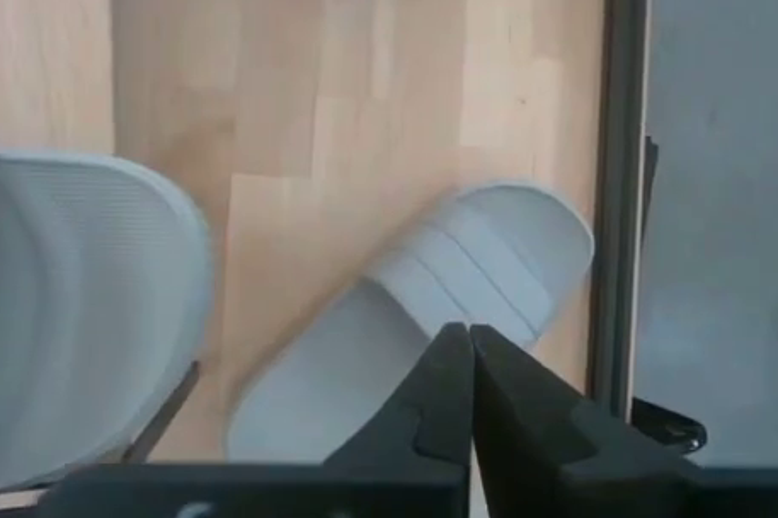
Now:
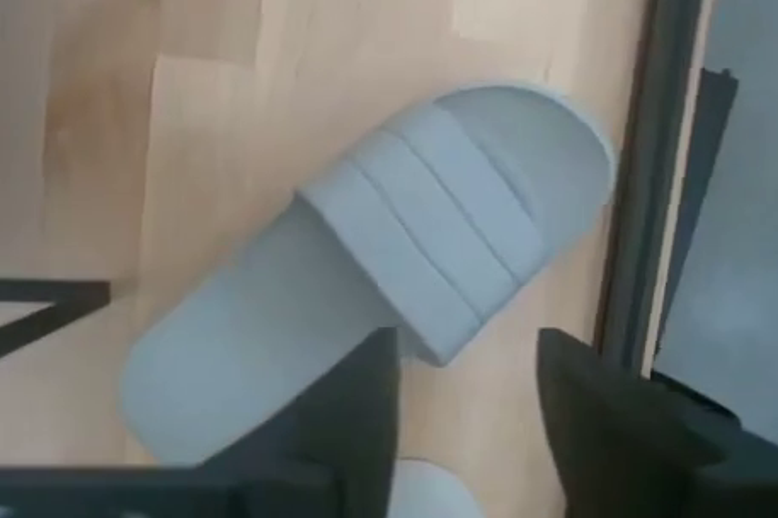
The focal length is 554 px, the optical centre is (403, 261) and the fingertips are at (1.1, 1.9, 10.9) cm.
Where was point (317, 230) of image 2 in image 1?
[380, 303]
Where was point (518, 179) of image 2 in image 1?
[525, 256]
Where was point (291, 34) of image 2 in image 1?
[338, 152]
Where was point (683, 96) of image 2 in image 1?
[636, 182]
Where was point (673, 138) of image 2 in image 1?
[632, 216]
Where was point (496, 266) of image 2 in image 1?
[522, 325]
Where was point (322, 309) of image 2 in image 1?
[385, 365]
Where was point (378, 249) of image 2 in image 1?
[436, 317]
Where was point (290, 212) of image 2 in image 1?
[356, 291]
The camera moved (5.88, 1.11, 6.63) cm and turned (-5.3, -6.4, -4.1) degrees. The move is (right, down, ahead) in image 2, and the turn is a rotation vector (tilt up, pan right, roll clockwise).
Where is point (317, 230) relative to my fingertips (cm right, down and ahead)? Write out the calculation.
Match in image 1: (380, 303)
Lens distortion: small
With the camera's turn undone = (380, 303) rotated by (5.3, 6.4, 4.1) degrees = (441, 252)
Parallax in x = 441 - 317 = 124 px
Pixels from centre = 441 - 403 = 38 px
Depth = (focal length * move right - pixels from centre * move ahead) / parallax = (554 * 5.88 - 38 * 6.63) / 124 = (3257.52 - 251.94) / 124 = 3005.58 / 124 = 24.2 cm
Right of the camera = (x - centre x) * depth / focal length = (317 - 403) * 24.2 / 554 = -3.8 cm
Down from the camera = (y - centre y) * depth / focal length = (230 - 261) * 24.2 / 554 = -1.4 cm
Offset = (right, down, depth) - fingertips = (-3.8, -1.4, 24.2) - (1.1, 1.9, 10.9) = (-4.9, -3.3, 13.3) cm
Between the fingers? no
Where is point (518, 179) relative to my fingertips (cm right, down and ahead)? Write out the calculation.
Match in image 1: (525, 256)
Lens distortion: small
With the camera's turn undone = (525, 256) rotated by (5.3, 6.4, 4.1) degrees = (594, 215)
Parallax in x = 594 - 518 = 76 px
Pixels from centre = 594 - 403 = 191 px
Depth = (focal length * move right - pixels from centre * move ahead) / parallax = (554 * 5.88 - 191 * 6.63) / 76 = (3257.52 - 1266.33) / 76 = 1991.19 / 76 = 26.2 cm
Right of the camera = (x - centre x) * depth / focal length = (518 - 403) * 26.2 / 554 = 5.4 cm
Down from the camera = (y - centre y) * depth / focal length = (179 - 261) * 26.2 / 554 = -3.9 cm
Offset = (right, down, depth) - fingertips = (5.4, -3.9, 26.2) - (1.1, 1.9, 10.9) = (4.3, -5.8, 15.3) cm
Between the fingers? no
